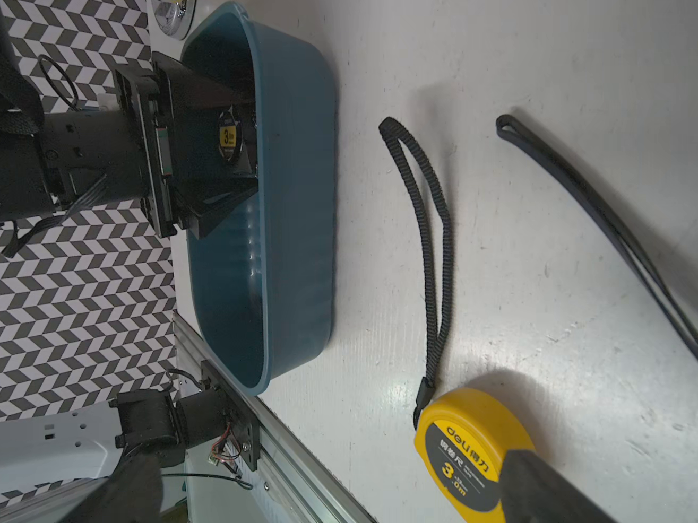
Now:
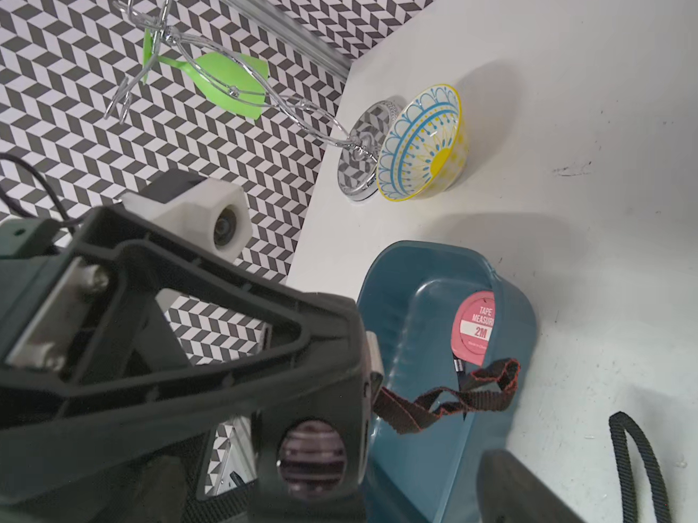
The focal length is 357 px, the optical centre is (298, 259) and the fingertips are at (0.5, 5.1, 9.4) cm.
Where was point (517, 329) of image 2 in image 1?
[296, 82]
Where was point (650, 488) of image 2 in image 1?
[429, 187]
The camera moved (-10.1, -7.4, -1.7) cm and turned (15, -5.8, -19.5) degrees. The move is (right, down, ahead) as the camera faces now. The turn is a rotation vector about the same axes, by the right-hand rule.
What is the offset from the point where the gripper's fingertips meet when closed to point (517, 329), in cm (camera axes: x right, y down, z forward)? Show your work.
Same point in image 1: (296, 82)
Lens distortion: small
Without the rotation = (296, 82) rotated by (-15, 5.8, 19.5) degrees = (370, 199)
Disparity in x = 370 − 517 = -147 px
Pixels from centre = 370 − 298 = 72 px
Depth = (focal length × move right − pixels from centre × move ahead) ÷ disparity = (357 × (-10.1) − 72 × (-1.7)) ÷ (-147) = (-3605.7 − (-122.4)) ÷ (-147) = -3483.3 ÷ (-147) = 23.7 cm
Right of the camera ≈ 14.5 cm
Down from the camera ≈ 4.3 cm
From the fingertips = (right, down, depth) − fingertips = (14.5, 4.3, 23.7) − (0.5, 5.1, 9.4) = (14.0, -0.8, 14.3) cm
Between the fingers? no
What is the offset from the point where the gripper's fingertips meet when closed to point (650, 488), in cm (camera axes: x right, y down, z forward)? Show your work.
Same point in image 1: (429, 187)
Lens distortion: small
Without the rotation = (429, 187) rotated by (-15, 5.8, 19.5) degrees = (472, 335)
Disparity in x = 472 − 650 = -178 px
Pixels from centre = 472 − 298 = 174 px
Depth = (focal length × move right − pixels from centre × move ahead) ÷ disparity = (357 × (-10.1) − 174 × (-1.7)) ÷ (-178) = (-3605.7 − (-295.8)) ÷ (-178) = -3309.9 ÷ (-178) = 18.6 cm
Right of the camera ≈ 18.4 cm
Down from the camera ≈ 11.2 cm
From the fingertips = (right, down, depth) − fingertips = (18.4, 11.2, 18.6) − (0.5, 5.1, 9.4) = (17.9, 6.1, 9.2) cm
Between the fingers? no
